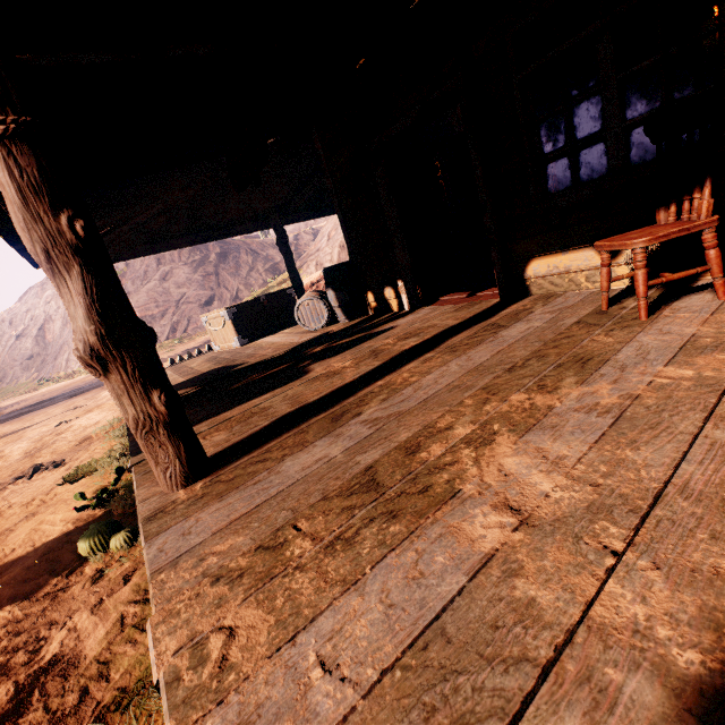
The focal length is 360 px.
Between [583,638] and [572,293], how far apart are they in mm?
3421

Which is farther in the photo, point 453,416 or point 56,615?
point 56,615

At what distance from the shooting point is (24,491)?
237 inches

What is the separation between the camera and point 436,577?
1.04 metres

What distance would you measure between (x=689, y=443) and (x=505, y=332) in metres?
1.87

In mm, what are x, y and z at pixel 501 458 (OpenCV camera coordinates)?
(559, 386, 1460)

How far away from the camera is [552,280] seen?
3.73 m

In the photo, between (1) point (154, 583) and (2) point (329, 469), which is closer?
(1) point (154, 583)

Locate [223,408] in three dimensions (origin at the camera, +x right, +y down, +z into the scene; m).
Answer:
(-1.33, 0.44, 3.48)

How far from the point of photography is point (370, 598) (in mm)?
1033

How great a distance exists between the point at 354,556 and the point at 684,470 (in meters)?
1.07

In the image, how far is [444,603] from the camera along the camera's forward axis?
955 mm

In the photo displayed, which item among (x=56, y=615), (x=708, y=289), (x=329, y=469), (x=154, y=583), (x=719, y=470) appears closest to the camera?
(x=719, y=470)

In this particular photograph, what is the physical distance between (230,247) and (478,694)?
45731 millimetres

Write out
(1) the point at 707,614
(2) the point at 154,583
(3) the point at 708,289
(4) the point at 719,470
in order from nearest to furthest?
(1) the point at 707,614 < (4) the point at 719,470 < (2) the point at 154,583 < (3) the point at 708,289

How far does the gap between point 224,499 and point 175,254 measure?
42069mm

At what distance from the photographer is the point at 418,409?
215cm

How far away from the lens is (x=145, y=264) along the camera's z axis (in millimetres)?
38781

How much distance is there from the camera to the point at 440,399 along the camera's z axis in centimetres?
219

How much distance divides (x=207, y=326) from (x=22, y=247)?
10.4 ft

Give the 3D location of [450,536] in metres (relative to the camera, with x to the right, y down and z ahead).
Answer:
(0.28, 0.56, 1.16)

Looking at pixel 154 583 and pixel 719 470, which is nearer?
pixel 719 470

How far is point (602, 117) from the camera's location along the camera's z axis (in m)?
9.14
